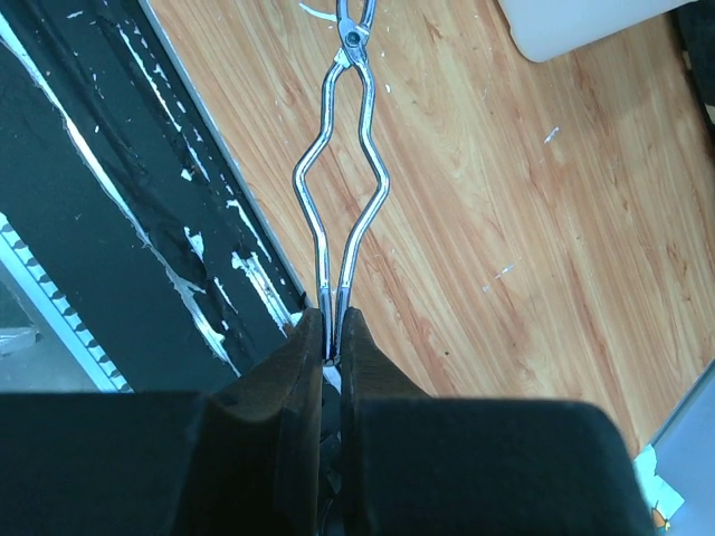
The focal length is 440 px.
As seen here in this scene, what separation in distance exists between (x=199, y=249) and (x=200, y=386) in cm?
8.7

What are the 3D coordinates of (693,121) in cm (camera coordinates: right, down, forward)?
(42.4, -18.0, 53.7)

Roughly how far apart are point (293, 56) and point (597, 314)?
393 mm

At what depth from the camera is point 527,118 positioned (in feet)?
1.339

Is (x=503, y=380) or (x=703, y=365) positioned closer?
(x=503, y=380)

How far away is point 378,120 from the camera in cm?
33.5

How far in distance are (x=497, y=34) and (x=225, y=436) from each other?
1.442 feet

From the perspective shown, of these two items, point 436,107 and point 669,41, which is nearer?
point 436,107

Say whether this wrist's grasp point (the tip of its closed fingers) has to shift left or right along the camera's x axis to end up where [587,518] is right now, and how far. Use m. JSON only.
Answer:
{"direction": "right", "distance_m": 0.022}

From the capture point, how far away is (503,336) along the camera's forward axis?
39.8cm

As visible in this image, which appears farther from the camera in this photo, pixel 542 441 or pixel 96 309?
pixel 96 309

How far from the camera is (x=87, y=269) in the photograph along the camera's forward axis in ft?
0.810

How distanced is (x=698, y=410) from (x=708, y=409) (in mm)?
18

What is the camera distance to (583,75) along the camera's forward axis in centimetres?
44.4

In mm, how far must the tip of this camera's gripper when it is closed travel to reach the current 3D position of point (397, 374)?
61

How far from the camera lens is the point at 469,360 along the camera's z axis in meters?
0.381

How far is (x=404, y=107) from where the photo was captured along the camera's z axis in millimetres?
346

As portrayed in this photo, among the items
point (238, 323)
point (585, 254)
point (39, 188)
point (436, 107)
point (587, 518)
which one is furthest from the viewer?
point (585, 254)

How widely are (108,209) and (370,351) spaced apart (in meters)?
0.215

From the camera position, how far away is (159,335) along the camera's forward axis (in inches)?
10.39

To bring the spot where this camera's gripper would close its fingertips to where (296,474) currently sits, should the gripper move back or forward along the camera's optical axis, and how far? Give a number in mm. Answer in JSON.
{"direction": "back", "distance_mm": 86}

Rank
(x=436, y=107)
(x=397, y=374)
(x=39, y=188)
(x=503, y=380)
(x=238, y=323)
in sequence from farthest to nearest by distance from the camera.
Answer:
(x=503, y=380) → (x=436, y=107) → (x=238, y=323) → (x=39, y=188) → (x=397, y=374)

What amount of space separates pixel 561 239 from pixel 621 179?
4.71 inches

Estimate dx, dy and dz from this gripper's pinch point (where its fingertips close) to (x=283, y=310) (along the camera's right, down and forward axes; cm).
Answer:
(-4.3, 1.2, 15.5)

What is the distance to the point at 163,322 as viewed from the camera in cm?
26.5

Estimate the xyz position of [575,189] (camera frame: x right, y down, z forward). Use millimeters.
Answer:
(226, -77, 440)

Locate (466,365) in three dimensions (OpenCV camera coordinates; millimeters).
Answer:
(98, 88, 379)
